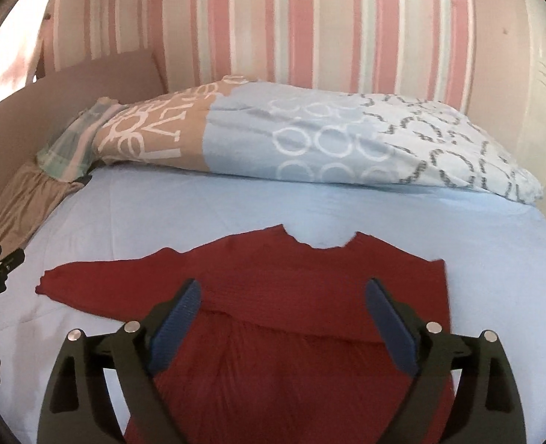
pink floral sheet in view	nope
